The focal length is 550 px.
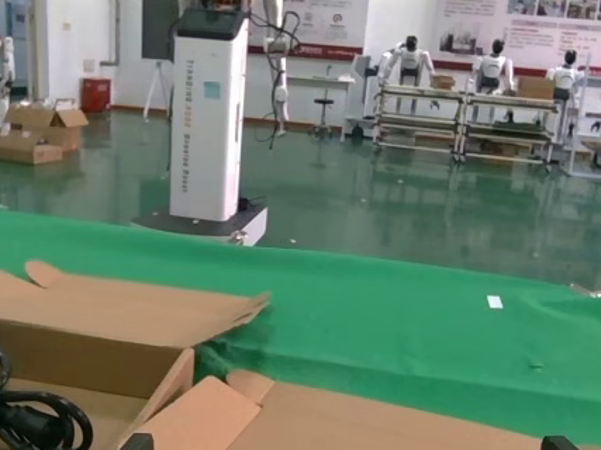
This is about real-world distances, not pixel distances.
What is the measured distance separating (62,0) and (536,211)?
18.522ft

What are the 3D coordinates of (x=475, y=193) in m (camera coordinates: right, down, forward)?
(1.516, -0.276, 4.777)

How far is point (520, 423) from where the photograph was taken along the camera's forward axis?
18.07 inches

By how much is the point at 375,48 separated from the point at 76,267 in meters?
6.437

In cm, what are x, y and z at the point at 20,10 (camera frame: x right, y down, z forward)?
(-309.5, -237.3, 604.5)

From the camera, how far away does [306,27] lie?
6647mm

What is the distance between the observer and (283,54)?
8.815 ft

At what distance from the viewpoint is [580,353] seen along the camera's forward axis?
1.918ft

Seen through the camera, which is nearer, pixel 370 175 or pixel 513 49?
pixel 370 175

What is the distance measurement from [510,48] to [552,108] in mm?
942

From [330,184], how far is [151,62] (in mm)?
3664

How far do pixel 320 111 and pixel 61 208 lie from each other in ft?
12.954

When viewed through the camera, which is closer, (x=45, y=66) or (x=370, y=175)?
(x=370, y=175)

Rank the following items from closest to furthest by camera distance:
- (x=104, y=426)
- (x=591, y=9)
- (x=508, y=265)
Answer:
(x=104, y=426), (x=508, y=265), (x=591, y=9)

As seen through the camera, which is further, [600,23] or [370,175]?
[600,23]

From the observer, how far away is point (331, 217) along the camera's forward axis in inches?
151.23

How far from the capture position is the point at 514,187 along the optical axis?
504.3 centimetres

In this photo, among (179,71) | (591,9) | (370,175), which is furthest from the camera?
(591,9)

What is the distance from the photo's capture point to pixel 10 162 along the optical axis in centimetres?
457.0

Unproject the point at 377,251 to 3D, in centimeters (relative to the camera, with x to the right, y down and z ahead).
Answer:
(45.8, 15.4, 327.5)

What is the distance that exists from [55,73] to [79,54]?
463 millimetres

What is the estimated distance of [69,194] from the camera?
3.850m

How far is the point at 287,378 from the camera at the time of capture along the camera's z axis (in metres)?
0.498
